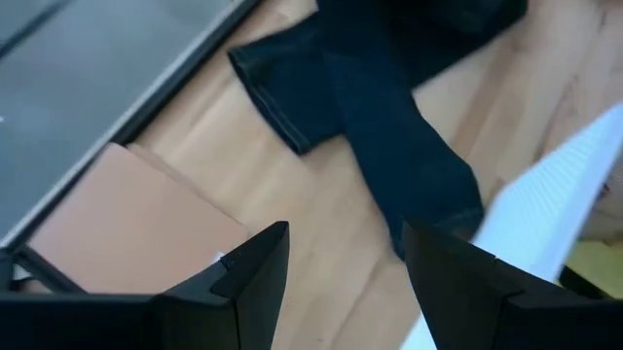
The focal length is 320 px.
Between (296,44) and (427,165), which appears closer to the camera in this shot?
(427,165)

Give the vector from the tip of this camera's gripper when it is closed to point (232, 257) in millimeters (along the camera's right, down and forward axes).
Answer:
(-30, 0, -34)

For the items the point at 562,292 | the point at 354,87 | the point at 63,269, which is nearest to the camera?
the point at 562,292

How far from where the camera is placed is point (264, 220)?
0.407m

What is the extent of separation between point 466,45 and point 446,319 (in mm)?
542

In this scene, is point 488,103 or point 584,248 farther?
point 488,103

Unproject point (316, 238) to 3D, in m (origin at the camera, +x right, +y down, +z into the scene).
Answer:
(0.004, 0.078, 0.401)

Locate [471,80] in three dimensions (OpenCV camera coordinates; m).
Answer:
(0.250, -0.154, 0.496)

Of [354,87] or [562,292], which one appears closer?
[562,292]

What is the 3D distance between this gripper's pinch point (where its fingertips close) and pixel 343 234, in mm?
301

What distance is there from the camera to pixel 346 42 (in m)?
0.485

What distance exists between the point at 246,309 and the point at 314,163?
378mm

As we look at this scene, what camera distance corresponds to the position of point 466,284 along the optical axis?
6.7cm

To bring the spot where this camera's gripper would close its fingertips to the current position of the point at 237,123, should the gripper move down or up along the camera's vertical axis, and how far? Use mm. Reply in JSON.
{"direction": "up", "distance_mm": 97}

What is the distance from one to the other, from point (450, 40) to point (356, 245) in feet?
1.187

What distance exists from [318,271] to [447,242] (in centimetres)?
32.1

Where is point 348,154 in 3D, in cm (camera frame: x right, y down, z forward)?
(5.0, -3.3, 44.4)

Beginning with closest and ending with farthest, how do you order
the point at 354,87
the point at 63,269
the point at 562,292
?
the point at 562,292 → the point at 63,269 → the point at 354,87

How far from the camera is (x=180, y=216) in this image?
0.377 meters

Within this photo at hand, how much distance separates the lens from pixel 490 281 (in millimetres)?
62

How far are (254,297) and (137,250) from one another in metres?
0.359

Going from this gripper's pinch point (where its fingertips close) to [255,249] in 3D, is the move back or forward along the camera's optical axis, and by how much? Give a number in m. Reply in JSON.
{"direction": "back", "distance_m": 0.030}

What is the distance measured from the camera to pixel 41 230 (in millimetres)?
371

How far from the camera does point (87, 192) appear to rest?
384 millimetres

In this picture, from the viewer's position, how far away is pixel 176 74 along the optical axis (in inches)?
18.30

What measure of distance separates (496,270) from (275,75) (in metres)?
0.454

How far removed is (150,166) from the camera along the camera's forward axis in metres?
0.396
